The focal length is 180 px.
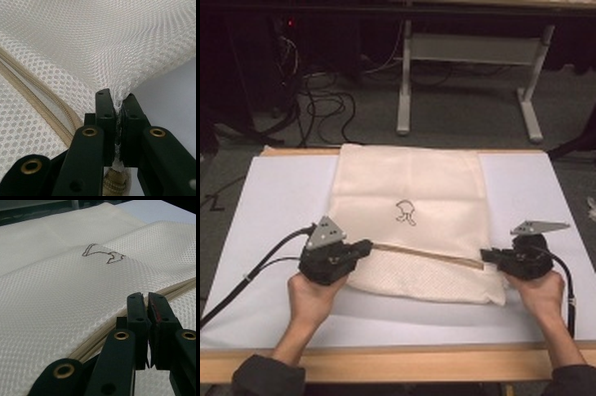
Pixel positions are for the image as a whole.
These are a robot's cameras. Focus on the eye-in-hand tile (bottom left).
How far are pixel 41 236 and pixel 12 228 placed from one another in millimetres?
66

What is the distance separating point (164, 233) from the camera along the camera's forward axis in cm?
29.7

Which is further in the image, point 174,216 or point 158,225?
point 174,216

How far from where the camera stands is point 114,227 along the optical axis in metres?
0.401

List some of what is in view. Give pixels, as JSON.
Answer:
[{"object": "bag", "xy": [36, 301]}]

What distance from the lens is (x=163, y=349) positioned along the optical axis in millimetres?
73

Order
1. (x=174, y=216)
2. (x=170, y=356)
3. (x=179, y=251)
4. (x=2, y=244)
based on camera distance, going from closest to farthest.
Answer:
(x=170, y=356) → (x=179, y=251) → (x=2, y=244) → (x=174, y=216)

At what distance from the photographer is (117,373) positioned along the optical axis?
0.053 m

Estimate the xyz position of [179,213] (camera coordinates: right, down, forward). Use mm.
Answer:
(234, -246, 481)

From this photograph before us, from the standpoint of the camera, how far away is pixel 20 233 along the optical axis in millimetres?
376

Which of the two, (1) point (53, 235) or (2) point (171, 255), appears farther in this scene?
(1) point (53, 235)

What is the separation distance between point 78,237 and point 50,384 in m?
0.350

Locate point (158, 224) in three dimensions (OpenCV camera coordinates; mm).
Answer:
(108, -133, 306)

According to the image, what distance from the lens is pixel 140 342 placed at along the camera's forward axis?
0.076 metres

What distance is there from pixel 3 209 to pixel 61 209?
422mm

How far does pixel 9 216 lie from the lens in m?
1.579

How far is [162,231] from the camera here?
0.299m

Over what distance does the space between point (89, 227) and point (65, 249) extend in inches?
3.77
